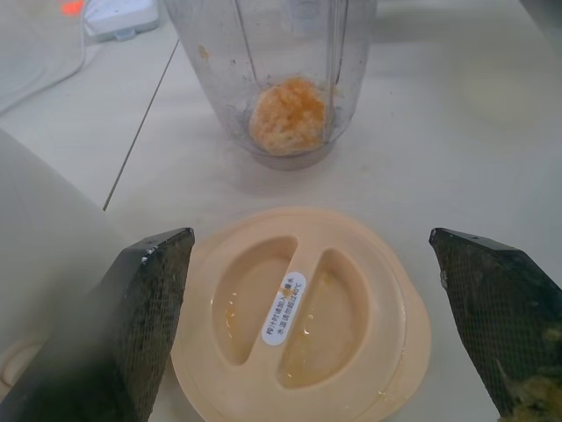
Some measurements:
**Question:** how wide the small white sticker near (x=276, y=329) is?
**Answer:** 1.1cm

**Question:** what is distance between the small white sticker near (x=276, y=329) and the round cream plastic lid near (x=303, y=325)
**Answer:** 1.7cm

